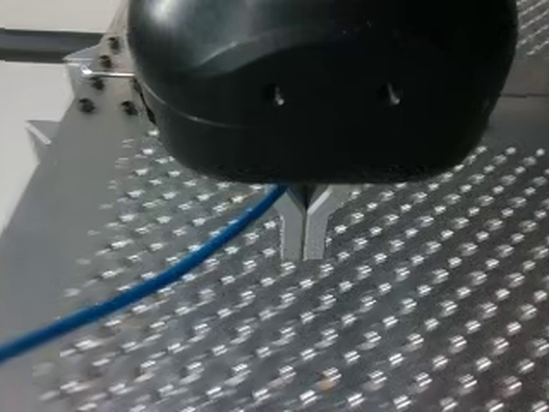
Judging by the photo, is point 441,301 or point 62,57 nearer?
point 441,301

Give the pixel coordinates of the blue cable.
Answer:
(155, 280)

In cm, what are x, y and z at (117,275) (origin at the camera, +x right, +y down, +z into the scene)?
(-7.9, 3.5, 25.9)

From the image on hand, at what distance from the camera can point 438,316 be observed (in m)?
0.254

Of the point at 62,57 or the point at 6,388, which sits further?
the point at 62,57

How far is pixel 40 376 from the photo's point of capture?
218 millimetres

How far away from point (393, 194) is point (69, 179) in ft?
0.636

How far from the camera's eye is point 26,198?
29.5 centimetres

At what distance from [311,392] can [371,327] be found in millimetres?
46

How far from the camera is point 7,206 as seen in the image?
0.976ft

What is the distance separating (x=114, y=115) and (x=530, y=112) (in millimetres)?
300

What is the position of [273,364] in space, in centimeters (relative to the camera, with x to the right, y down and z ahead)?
(0.0, 7.0, 22.9)

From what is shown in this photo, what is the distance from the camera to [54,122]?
0.374 meters

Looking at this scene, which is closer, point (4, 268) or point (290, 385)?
point (290, 385)

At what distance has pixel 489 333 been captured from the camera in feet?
0.817

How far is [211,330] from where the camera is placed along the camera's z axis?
0.240 metres

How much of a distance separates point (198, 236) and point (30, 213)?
9.4cm

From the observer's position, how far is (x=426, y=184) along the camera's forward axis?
0.325 meters
